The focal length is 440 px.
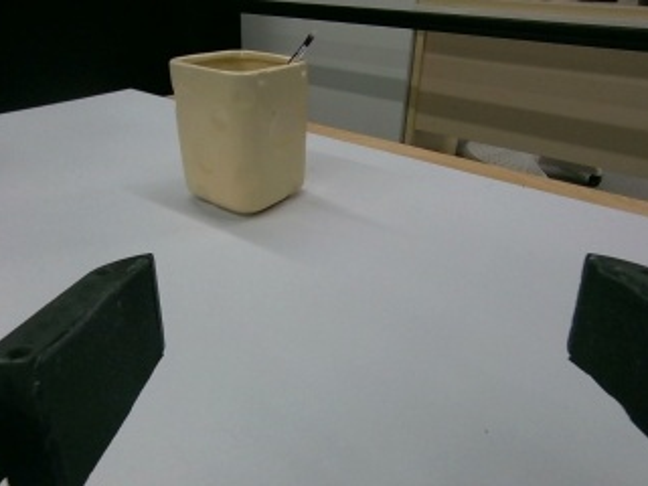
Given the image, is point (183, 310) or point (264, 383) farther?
point (183, 310)

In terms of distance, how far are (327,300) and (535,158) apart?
6.280ft

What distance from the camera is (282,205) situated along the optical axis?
364 mm

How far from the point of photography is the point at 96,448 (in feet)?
0.228

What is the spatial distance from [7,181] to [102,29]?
40.95 inches

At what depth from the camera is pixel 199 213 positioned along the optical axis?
0.348m

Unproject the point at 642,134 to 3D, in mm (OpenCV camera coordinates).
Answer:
(873, -296, 1192)

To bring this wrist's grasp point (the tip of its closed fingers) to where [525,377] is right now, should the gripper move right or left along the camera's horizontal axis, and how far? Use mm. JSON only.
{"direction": "right", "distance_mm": 89}

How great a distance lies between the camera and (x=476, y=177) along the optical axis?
430mm

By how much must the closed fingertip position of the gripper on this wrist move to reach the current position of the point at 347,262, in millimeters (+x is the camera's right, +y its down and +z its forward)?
(7, 7, 183)

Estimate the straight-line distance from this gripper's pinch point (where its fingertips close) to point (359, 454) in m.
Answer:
0.101

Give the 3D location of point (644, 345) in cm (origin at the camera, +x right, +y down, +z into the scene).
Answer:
(5.5, 1.8, 7.5)

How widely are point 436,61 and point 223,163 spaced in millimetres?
1299

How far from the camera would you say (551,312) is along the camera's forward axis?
0.838 feet

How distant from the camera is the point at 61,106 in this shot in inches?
23.99

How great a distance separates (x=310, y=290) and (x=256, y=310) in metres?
0.036

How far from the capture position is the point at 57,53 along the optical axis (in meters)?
1.142

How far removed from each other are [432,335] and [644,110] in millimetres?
1289

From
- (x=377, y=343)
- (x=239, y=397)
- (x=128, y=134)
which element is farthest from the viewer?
(x=128, y=134)

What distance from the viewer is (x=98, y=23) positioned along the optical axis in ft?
3.945

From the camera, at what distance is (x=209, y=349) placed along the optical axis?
224 mm

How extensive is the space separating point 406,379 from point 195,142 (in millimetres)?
229

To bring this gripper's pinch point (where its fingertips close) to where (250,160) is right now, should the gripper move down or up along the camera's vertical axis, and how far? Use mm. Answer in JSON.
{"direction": "up", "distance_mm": 65}

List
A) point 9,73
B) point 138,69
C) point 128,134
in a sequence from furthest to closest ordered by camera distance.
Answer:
1. point 138,69
2. point 9,73
3. point 128,134

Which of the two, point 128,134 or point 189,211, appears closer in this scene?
point 189,211

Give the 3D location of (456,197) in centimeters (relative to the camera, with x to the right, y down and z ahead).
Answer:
(11.8, -4.0, 38.9)

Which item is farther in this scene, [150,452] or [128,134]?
[128,134]
